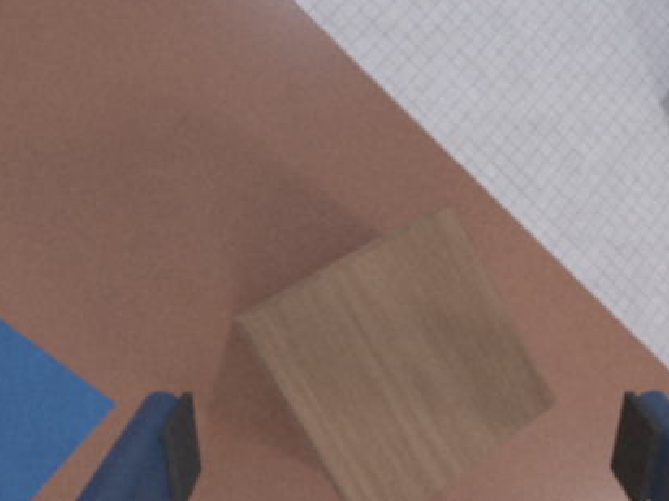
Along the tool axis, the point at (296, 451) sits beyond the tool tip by 4 cm.
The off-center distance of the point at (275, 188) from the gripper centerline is 4 cm left.
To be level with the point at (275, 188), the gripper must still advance 8 cm.
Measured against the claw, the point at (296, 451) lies left.
